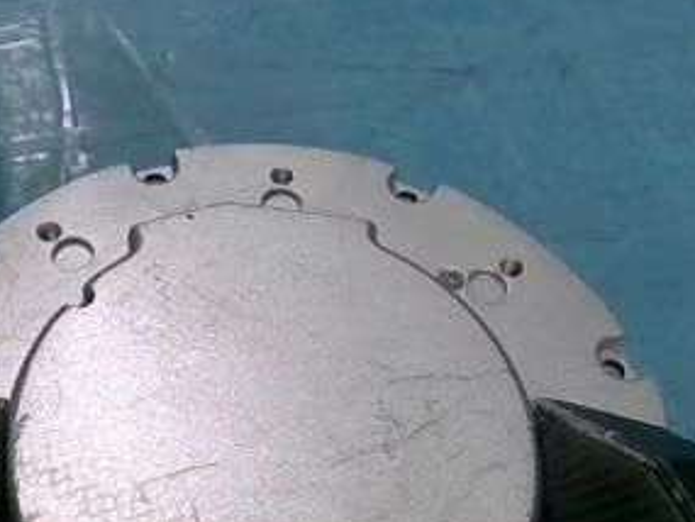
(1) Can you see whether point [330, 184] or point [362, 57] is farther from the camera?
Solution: point [362, 57]
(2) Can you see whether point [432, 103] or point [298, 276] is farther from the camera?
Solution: point [432, 103]
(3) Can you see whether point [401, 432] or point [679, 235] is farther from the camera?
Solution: point [679, 235]
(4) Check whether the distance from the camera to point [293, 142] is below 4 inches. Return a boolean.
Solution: False
